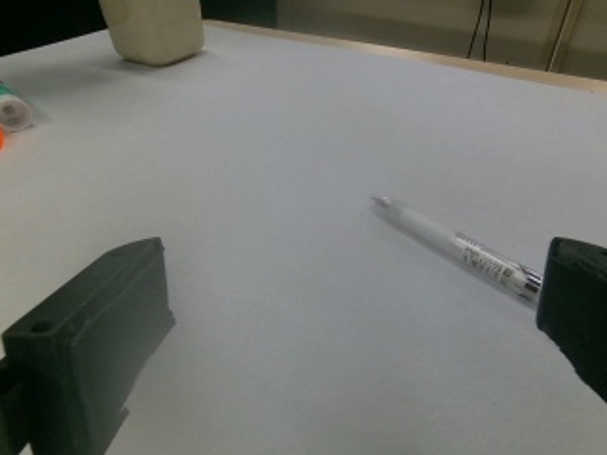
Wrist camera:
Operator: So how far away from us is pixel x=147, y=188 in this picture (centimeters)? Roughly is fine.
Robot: In camera coordinates, pixel x=147, y=188 has a depth of 26 centimeters.
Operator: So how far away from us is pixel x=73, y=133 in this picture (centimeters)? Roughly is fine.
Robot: In camera coordinates, pixel x=73, y=133 has a depth of 32 centimeters.
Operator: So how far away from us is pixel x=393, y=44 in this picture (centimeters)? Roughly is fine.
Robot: In camera coordinates, pixel x=393, y=44 has a depth of 145 centimeters.
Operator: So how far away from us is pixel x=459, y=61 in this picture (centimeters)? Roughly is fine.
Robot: In camera coordinates, pixel x=459, y=61 has a depth of 48 centimeters.
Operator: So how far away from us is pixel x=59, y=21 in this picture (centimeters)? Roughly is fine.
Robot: In camera coordinates, pixel x=59, y=21 has a depth of 84 centimeters.
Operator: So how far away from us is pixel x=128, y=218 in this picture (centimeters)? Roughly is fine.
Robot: In camera coordinates, pixel x=128, y=218 has a depth of 23 centimeters.
